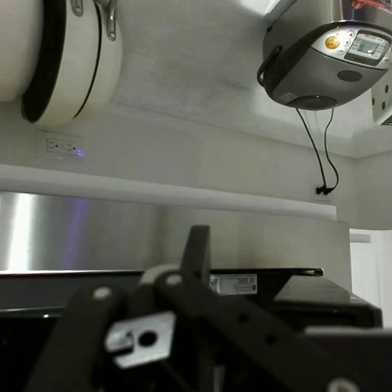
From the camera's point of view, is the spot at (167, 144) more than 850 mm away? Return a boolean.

True

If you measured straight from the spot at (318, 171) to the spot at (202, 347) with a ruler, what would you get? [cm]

That's roughly 149.3 cm.

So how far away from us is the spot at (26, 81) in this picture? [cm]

It's about 80.4 cm away.

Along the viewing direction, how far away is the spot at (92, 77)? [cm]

I'd estimate 81.2 cm.

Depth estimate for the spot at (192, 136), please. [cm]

About 122.4 cm from the camera.

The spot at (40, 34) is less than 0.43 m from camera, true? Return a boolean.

False

